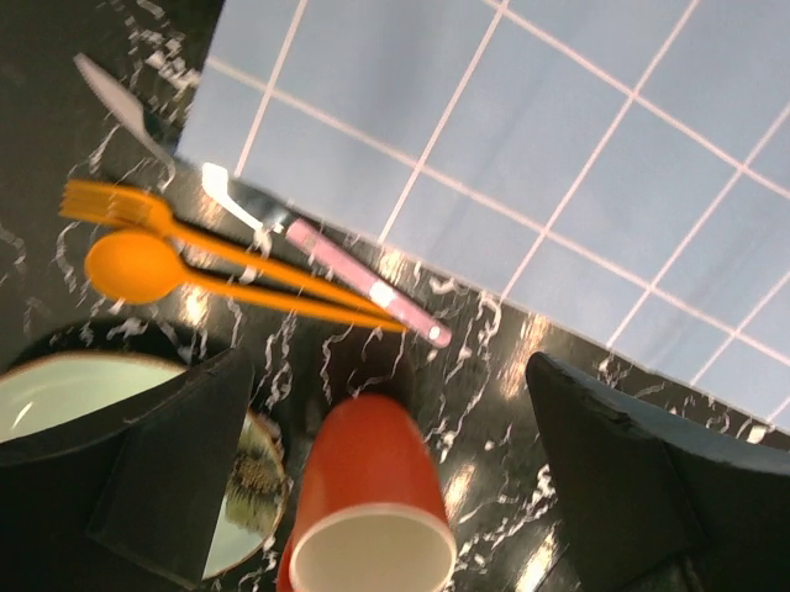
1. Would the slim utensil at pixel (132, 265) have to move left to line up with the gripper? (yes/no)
No.
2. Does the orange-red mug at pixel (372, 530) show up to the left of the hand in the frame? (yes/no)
Yes.
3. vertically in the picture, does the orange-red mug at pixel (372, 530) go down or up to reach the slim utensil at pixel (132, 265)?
Up.
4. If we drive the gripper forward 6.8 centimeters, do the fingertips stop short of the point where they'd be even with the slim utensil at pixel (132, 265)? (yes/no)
Yes.
